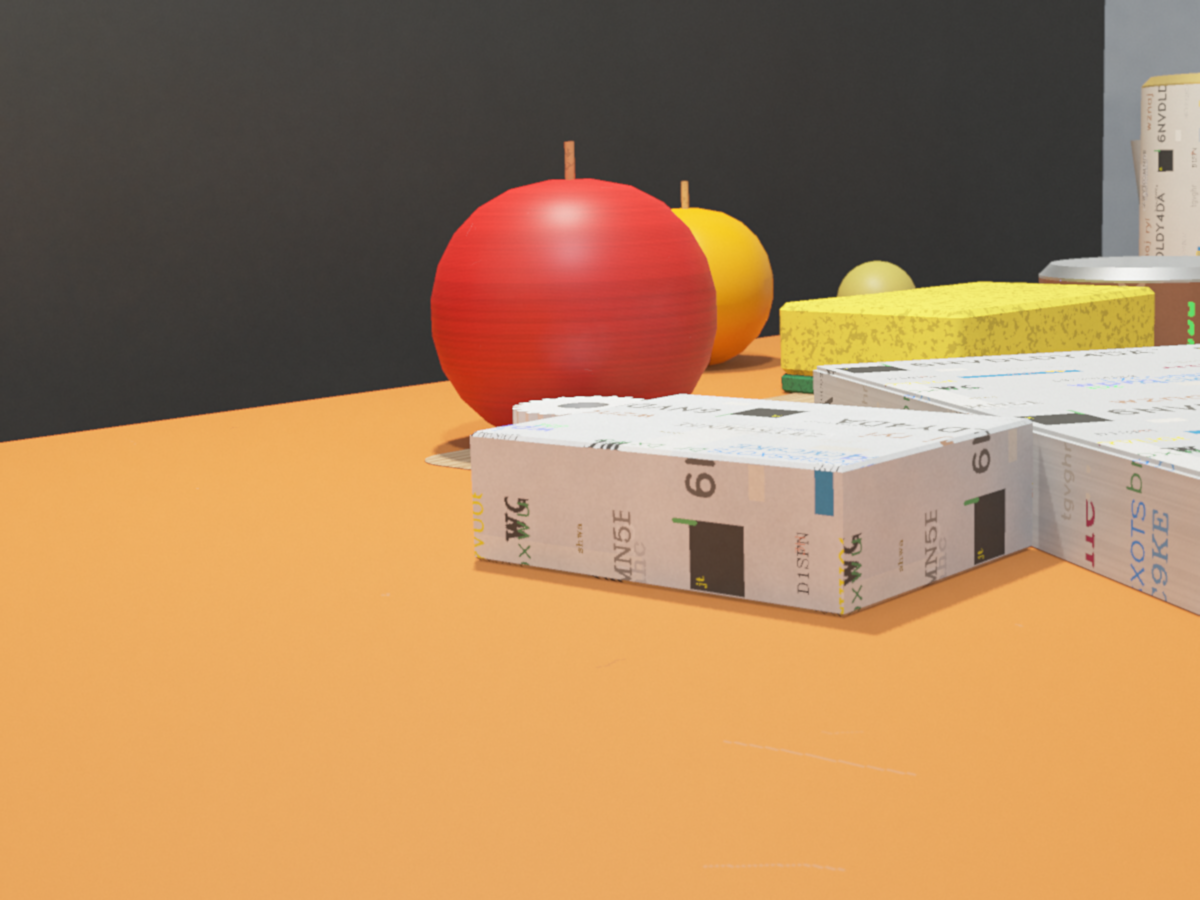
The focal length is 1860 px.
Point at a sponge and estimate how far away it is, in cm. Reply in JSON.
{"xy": [960, 325], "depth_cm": 56.0}
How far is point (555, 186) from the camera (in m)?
0.492
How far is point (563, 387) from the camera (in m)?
0.478
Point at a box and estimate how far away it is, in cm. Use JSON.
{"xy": [756, 498], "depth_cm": 31.8}
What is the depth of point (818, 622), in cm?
30.8
